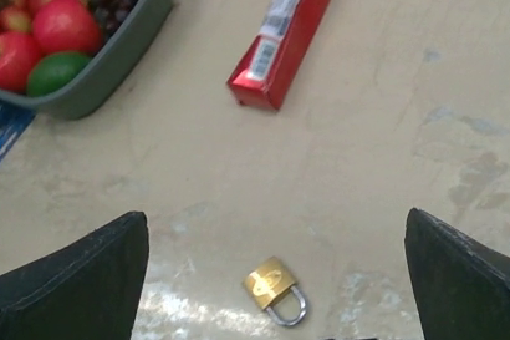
<question>Judging by the image, which way, down or up, should the brass padlock go to reach the green box @ <86, 92>?</question>
<answer>up</answer>
<question>In this wrist photo, which way must the green box @ <86, 92> be shifted sideways to sit at the horizontal centre?</question>
<answer>right</answer>
<question>The green box @ <86, 92> doesn't move. Which way, right or left, does the brass padlock need to travel in the image to reach it?</question>
<answer>left</answer>
<question>Does a 20 centimeters forward stroke of the gripper leave the fingertips short of the brass padlock?</question>
<answer>nope</answer>
